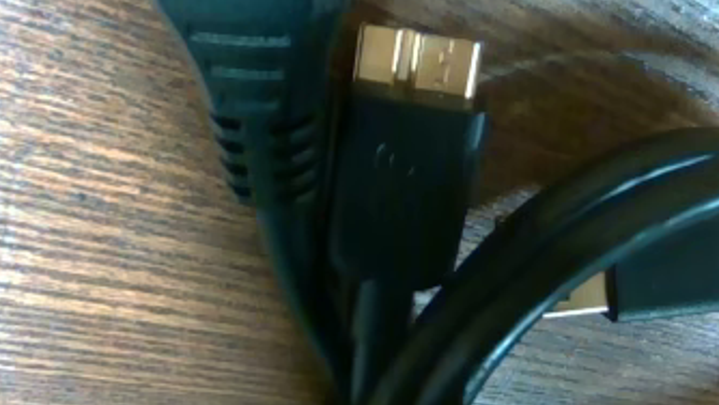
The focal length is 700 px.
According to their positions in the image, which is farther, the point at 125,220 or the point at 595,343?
the point at 595,343

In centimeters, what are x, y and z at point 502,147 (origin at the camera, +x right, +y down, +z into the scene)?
(1.7, -0.7, 8.3)

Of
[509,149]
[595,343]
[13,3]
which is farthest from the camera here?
[595,343]

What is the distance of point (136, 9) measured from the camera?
65mm

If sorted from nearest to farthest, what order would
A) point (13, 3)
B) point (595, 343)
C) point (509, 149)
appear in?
point (13, 3) < point (509, 149) < point (595, 343)

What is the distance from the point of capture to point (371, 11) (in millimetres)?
71

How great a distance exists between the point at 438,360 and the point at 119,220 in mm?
37

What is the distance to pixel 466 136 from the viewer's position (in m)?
0.069

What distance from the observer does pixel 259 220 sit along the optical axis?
73 millimetres

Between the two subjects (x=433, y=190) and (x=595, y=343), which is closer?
(x=433, y=190)

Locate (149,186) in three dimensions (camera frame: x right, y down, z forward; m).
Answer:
(-0.022, -0.002, 0.074)

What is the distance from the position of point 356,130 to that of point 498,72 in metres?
0.020

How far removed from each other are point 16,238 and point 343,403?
4.2 centimetres

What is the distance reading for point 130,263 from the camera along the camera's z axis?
3.05 inches

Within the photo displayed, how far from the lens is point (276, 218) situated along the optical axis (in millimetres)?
71

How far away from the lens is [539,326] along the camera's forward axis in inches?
3.90

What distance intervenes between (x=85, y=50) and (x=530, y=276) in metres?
0.048

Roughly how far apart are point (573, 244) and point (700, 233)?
0.052 feet

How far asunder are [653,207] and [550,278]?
13 mm

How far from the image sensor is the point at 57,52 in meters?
0.065

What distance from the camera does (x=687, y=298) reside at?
0.248ft

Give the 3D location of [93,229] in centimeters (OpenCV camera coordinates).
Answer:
(-2.8, 0.3, 7.4)
